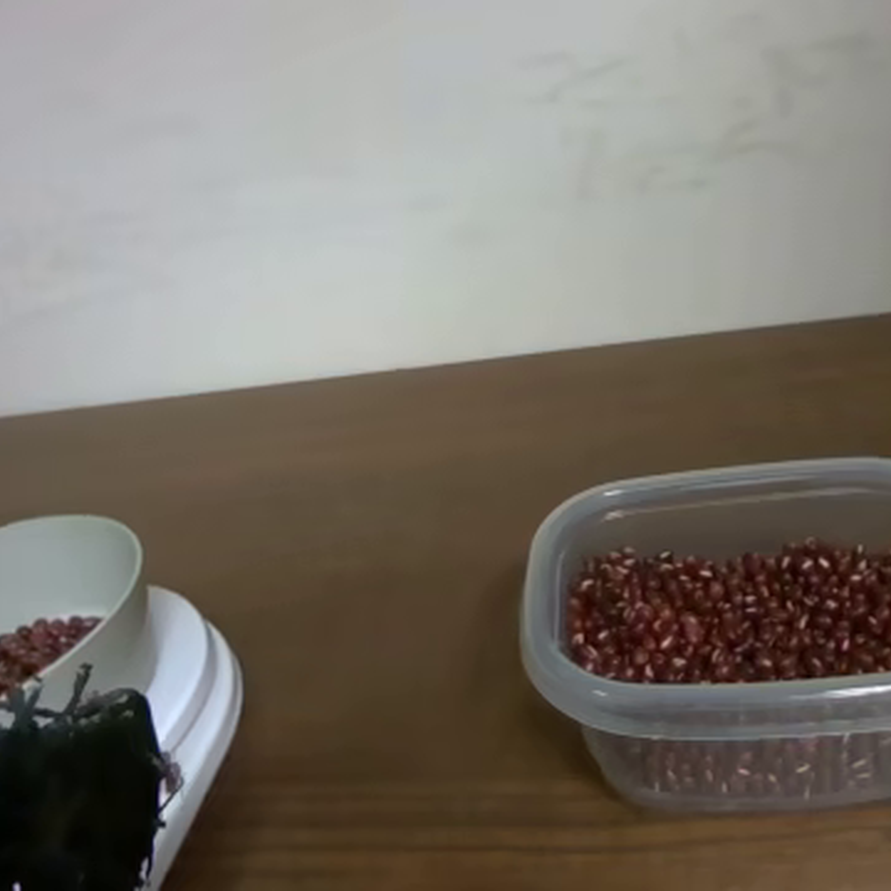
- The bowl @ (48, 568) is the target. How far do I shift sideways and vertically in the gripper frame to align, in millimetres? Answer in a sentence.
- The alignment correction needed for the bowl @ (48, 568) in the gripper's frame is 212 mm left and 114 mm down.
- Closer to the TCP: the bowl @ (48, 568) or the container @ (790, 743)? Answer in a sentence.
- Relative to the fingertips, the closer of the bowl @ (48, 568) and the container @ (790, 743) is the container.
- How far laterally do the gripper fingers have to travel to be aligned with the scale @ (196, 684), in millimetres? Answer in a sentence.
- The lateral move that lines the hand up with the scale is 138 mm left.
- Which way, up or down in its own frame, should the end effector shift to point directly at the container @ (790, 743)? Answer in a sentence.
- To aim directly at the container @ (790, 743), the end effector must shift, in its own frame, down.
